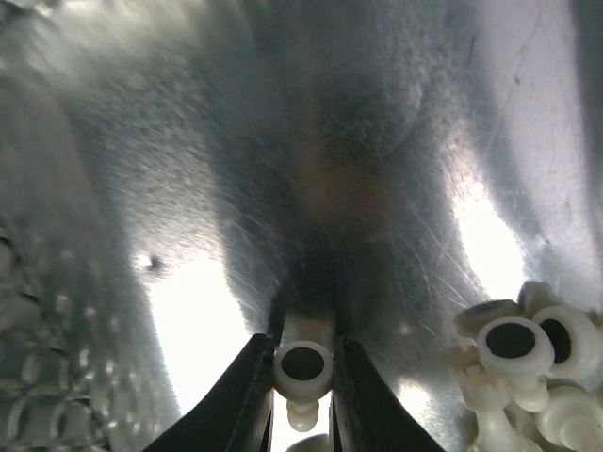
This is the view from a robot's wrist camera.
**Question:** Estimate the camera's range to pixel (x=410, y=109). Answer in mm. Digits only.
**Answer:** 85

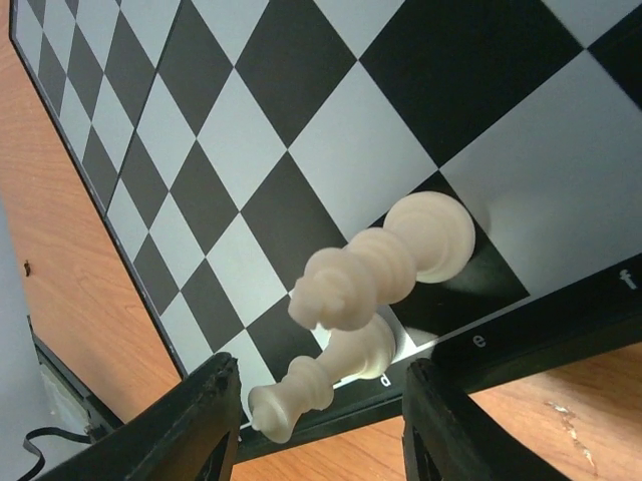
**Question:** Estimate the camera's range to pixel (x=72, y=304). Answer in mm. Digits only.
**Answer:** 339

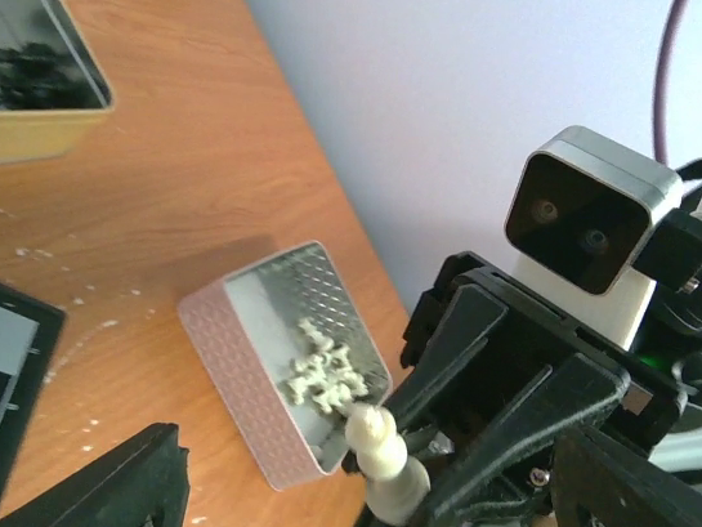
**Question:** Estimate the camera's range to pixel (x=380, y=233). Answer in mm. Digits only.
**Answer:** 808

